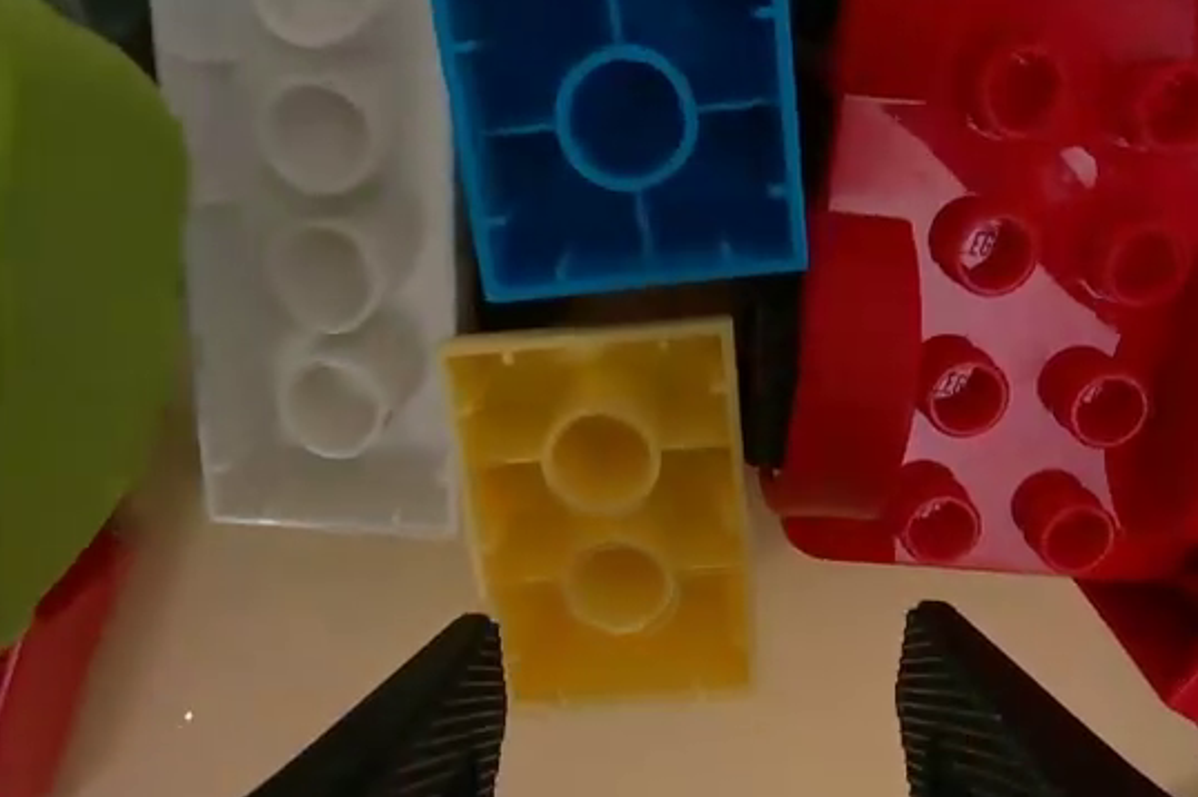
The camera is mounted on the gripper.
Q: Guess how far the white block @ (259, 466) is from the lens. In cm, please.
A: 11.1 centimeters.
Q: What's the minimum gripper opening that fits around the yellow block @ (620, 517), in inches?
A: 1.2 inches.
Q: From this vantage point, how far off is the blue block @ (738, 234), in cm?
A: 8.9 centimeters.
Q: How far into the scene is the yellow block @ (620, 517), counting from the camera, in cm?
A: 9.9 centimeters.
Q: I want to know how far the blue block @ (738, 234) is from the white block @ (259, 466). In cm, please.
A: 6.9 centimeters.
